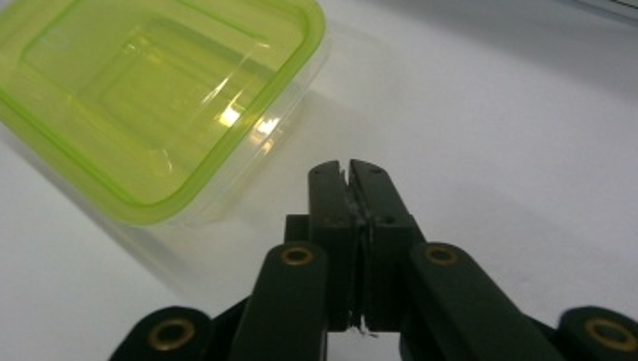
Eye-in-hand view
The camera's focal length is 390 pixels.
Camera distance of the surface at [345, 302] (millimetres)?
79mm

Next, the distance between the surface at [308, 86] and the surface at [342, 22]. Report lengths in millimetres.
45mm

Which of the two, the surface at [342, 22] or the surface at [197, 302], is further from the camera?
The surface at [342, 22]

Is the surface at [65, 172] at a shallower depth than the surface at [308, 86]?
Yes

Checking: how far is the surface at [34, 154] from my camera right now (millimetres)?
207mm

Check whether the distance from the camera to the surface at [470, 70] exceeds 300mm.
No

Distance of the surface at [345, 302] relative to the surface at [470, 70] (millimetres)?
148mm

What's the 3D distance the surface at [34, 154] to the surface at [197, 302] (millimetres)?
130mm

